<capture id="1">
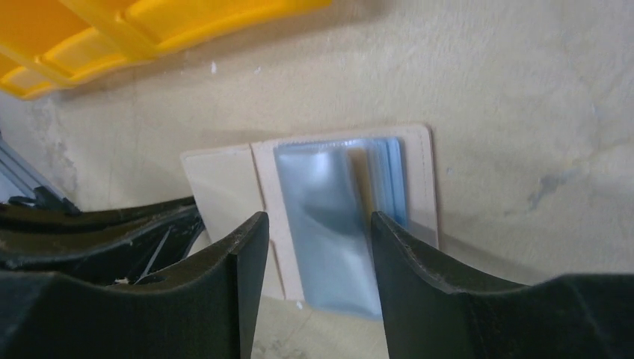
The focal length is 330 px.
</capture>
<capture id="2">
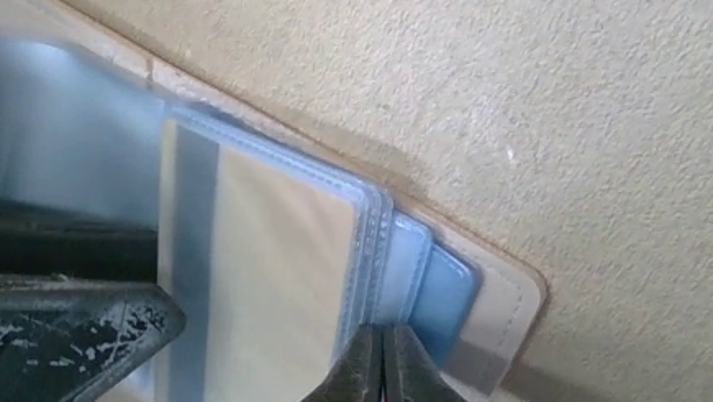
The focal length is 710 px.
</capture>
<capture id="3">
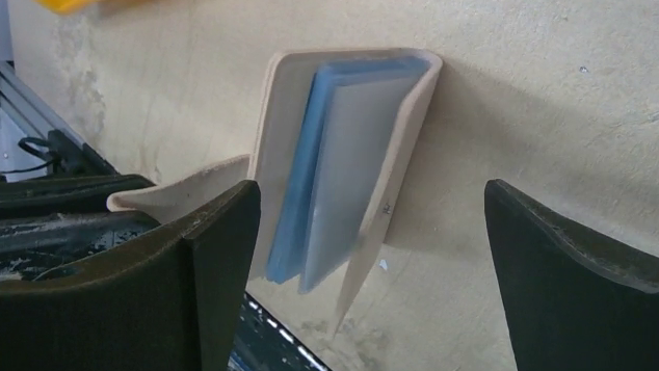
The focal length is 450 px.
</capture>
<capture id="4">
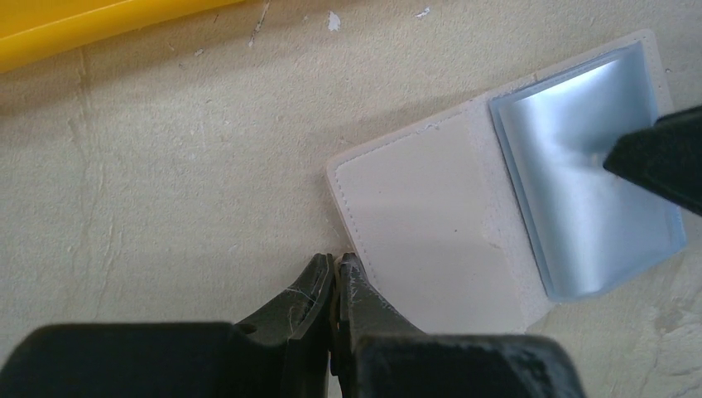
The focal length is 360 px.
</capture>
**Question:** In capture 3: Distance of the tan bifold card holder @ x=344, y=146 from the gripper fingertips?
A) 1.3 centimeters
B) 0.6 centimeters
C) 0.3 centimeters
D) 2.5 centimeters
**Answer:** D

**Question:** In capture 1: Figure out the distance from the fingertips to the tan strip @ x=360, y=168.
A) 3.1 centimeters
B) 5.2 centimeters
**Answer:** A

